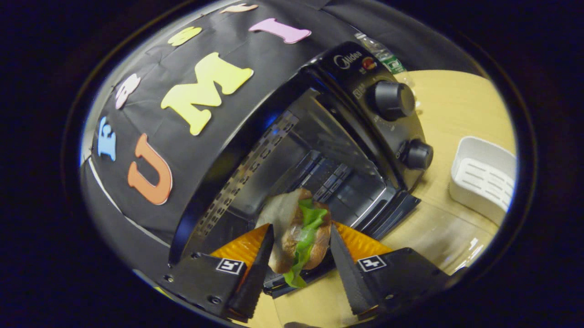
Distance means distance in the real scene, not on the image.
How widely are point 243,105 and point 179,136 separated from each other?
1.010ft

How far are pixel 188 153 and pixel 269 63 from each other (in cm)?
51.8

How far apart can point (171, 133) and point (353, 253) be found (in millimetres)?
701

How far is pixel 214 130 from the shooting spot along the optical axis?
1.601ft

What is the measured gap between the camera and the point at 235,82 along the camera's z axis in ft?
1.444

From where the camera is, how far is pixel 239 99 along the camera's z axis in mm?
466

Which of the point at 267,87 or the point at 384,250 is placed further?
the point at 267,87

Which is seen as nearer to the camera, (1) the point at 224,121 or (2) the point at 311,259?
(2) the point at 311,259

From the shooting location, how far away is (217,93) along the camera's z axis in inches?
17.48

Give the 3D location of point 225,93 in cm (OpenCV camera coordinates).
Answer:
(-26.1, -32.1, 45.1)

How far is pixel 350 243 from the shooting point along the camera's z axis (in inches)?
3.41

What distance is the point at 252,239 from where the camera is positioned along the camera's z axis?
99 mm

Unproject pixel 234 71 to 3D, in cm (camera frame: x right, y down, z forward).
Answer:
(-23.3, -42.7, 42.2)

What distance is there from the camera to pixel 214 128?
486mm

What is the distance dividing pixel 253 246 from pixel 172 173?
59.3 centimetres

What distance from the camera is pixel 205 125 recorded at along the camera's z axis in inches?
18.76

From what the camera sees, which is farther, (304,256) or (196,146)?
(196,146)
